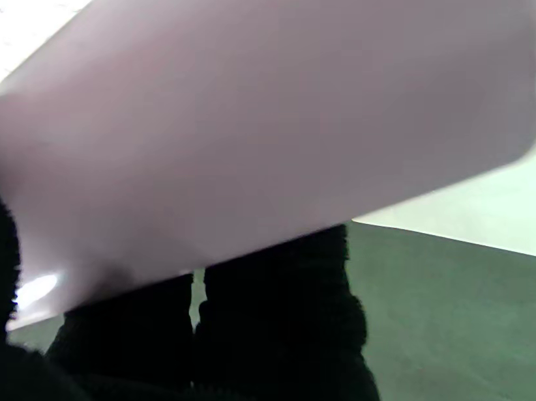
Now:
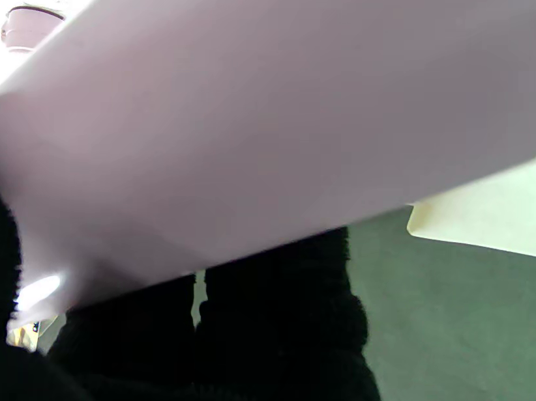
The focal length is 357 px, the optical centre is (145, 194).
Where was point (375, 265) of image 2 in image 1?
hidden
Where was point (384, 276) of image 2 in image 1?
hidden
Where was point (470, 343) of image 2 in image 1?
[398, 316]
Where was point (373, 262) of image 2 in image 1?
hidden
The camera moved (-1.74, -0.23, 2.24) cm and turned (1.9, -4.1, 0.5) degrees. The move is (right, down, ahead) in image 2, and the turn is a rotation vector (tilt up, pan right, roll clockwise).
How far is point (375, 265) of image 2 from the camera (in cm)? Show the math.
Same point in image 1: hidden, so can't triangulate
Depth by eye ≈ 50.8 cm
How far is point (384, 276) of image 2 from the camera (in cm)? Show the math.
Same point in image 1: hidden, so can't triangulate
Depth by eye ≈ 50.0 cm
